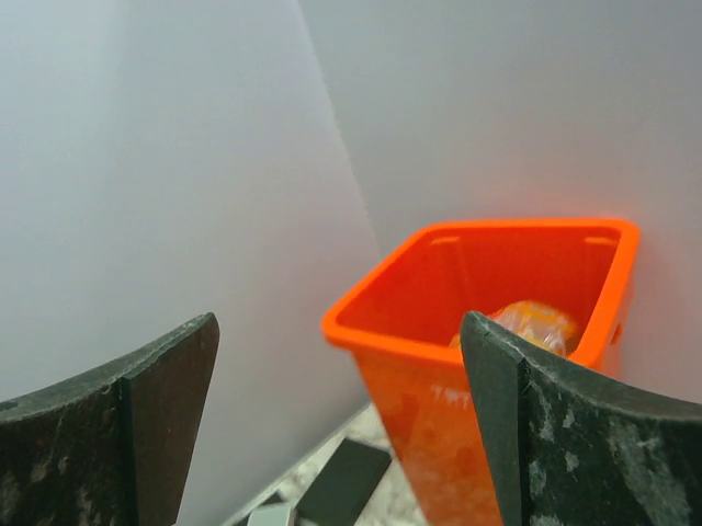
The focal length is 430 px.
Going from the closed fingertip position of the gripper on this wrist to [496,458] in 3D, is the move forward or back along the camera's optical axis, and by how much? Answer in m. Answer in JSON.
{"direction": "back", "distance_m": 0.036}

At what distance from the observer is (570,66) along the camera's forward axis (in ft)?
1.562

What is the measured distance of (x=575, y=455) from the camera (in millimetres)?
71

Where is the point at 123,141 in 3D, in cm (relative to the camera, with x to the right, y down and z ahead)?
(-32.7, -17.6, 60.4)

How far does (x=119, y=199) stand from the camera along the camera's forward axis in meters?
0.611

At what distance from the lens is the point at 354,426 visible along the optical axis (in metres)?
0.867

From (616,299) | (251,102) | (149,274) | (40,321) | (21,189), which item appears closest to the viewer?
(616,299)

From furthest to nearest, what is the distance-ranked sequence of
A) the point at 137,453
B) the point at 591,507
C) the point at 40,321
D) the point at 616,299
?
the point at 40,321 → the point at 616,299 → the point at 137,453 → the point at 591,507

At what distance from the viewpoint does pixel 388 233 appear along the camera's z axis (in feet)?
2.844

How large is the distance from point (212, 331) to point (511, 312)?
0.495m

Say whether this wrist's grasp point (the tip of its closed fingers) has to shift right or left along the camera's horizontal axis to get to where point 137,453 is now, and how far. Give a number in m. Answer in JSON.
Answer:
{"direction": "left", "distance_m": 0.043}

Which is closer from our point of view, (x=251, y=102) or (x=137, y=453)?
(x=137, y=453)

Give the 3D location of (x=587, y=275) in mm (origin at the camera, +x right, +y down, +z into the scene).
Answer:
(305, 12, 560)

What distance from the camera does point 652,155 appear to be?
18.01 inches

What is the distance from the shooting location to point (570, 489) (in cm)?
7.3

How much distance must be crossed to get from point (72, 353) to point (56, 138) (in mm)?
295

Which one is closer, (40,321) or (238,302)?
(40,321)

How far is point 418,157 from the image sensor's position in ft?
2.324

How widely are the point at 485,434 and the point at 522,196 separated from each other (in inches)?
21.14

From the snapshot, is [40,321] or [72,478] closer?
[72,478]

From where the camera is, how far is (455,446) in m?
0.480

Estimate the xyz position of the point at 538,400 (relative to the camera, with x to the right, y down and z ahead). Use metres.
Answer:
(0.037, 0.027, 0.086)

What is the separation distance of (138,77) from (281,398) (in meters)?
0.593

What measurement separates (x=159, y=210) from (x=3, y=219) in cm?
18.6

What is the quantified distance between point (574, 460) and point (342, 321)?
458mm

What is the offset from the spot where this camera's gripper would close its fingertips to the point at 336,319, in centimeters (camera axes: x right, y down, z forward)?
(-1.6, 4.4, 36.4)

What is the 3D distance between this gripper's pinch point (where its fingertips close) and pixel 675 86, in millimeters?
460
